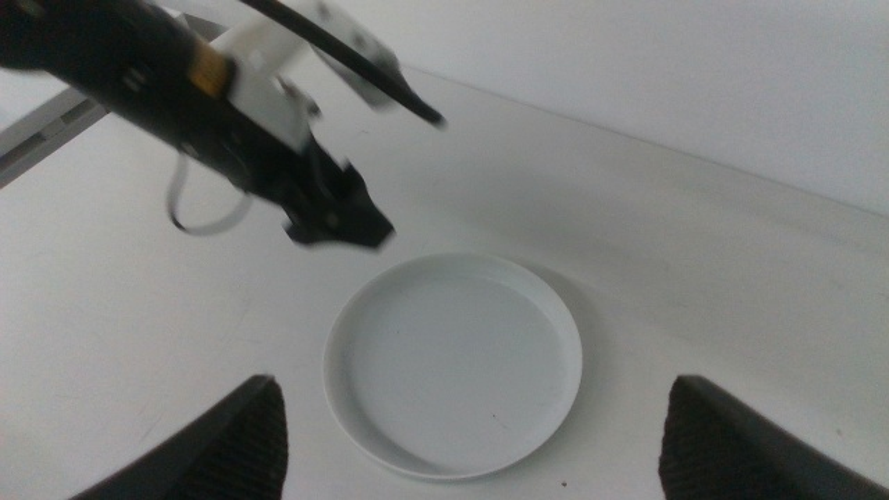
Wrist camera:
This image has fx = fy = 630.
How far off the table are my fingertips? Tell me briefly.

The fingertips are 12.0 inches off the table.

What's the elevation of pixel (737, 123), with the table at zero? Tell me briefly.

Pixel (737, 123) is 1.3 inches above the table.

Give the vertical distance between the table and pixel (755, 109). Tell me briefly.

Measured up from the table, pixel (755, 109) is at 2.1 inches.

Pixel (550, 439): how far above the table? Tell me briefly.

Measured up from the table, pixel (550, 439) is at 0.0 inches.

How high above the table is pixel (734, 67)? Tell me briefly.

Measured up from the table, pixel (734, 67) is at 3.4 inches.

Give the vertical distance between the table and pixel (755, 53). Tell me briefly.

Measured up from the table, pixel (755, 53) is at 4.0 inches.

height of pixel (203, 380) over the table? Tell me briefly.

Relative to the table, the height of pixel (203, 380) is 0.0 inches.

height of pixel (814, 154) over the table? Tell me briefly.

Measured up from the table, pixel (814, 154) is at 0.9 inches.

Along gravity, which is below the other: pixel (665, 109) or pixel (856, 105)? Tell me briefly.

Of pixel (665, 109) and pixel (856, 105), pixel (665, 109) is lower.

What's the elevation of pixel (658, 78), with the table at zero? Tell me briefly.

Relative to the table, the height of pixel (658, 78) is 2.3 inches.

